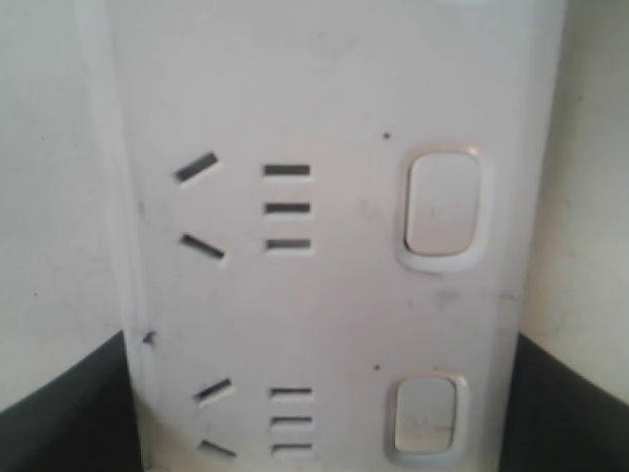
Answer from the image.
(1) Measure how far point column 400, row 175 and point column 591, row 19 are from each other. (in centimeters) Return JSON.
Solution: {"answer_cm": 5.4}
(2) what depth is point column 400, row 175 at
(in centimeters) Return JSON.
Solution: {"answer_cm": 6.3}
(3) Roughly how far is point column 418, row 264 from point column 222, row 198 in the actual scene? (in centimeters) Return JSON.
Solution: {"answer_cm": 2.7}
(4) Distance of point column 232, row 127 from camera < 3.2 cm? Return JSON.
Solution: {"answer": false}
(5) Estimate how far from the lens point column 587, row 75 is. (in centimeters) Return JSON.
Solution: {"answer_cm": 9.1}
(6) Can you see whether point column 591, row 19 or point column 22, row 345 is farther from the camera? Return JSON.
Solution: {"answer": "point column 22, row 345"}
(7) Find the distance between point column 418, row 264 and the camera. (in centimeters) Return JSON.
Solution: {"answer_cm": 6.7}
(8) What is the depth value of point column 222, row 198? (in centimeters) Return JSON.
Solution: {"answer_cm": 6.6}
